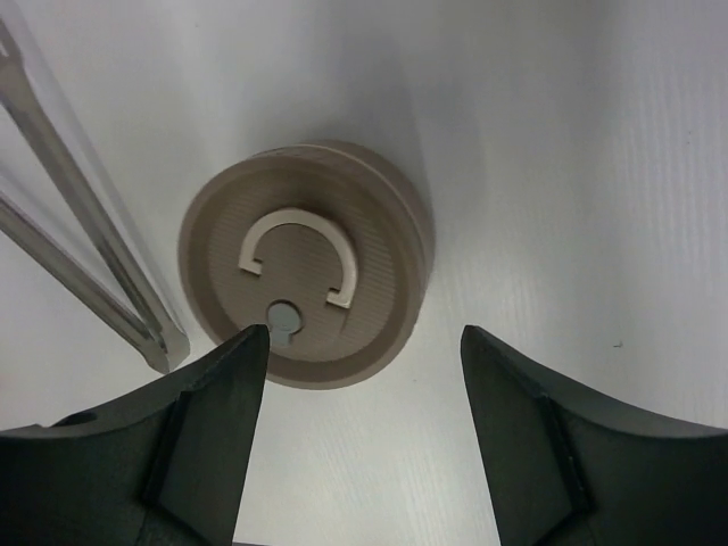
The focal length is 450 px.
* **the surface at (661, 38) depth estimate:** 180 millimeters
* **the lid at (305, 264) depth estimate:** 197 millimeters
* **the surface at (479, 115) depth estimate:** 211 millimeters
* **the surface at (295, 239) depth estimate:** 193 millimeters
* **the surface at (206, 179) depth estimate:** 267 millimeters
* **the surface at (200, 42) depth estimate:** 235 millimeters
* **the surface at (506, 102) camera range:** 205 millimeters
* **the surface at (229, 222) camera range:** 201 millimeters
